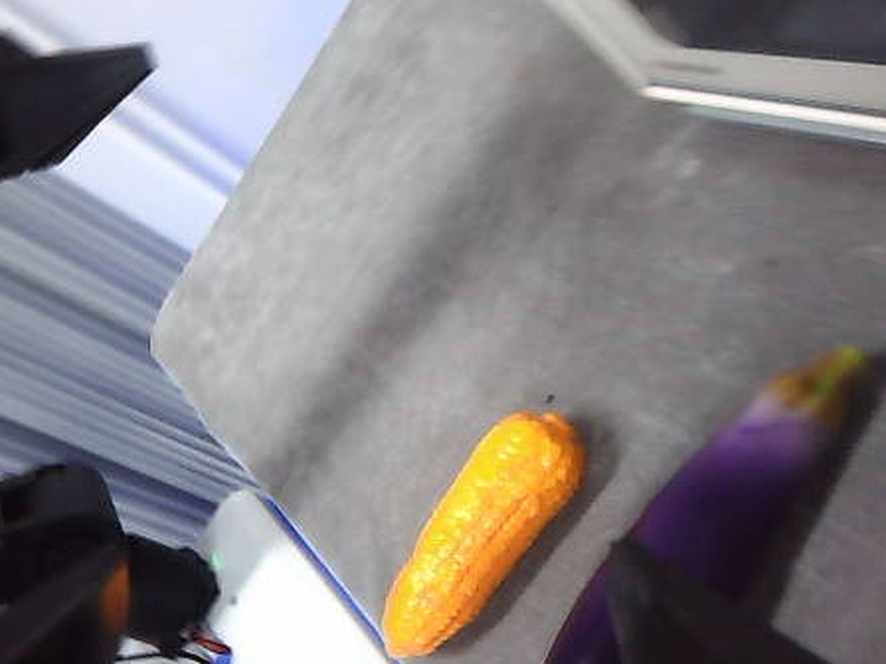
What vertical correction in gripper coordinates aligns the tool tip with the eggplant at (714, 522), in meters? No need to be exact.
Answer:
It's 0.11 m down in the gripper's frame.
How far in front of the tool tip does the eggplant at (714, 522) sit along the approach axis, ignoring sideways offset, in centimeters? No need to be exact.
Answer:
I'd say 18 cm.
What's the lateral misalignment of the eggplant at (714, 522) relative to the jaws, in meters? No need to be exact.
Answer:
Roughly 0.13 m right.
